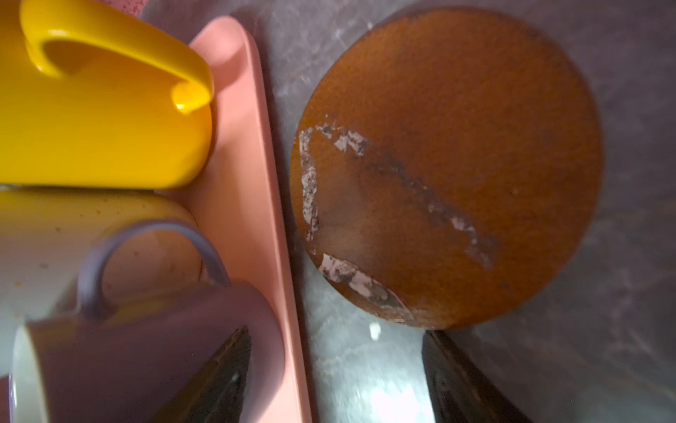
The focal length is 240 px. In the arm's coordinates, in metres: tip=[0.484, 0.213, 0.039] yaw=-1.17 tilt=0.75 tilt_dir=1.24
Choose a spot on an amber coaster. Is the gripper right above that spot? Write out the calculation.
Amber coaster: at (446, 164)
Where the gripper would land: (355, 320)
Gap right in the picture: about 0.041 m
Gap up in the picture: about 0.063 m
Picture right, in the arm's axes = (cos(yaw), sin(yaw)) = (cos(-1.17), sin(-1.17)) = (0.390, -0.921)
Picture up, in the arm's axes = (-sin(yaw), cos(yaw)) = (0.921, 0.390)
Move = gap right * picture right + gap up * picture up = 0.041 * (0.390, -0.921) + 0.063 * (0.921, 0.390) = (0.074, -0.013) m
Goal = tip + move = (0.484, 0.213) + (0.074, -0.013) = (0.558, 0.200) m
Length of the move = sqrt(0.074^2 + (-0.013)^2) = 0.075 m
Lined up (within 0.02 m)? 0.075 >= 0.02, so no
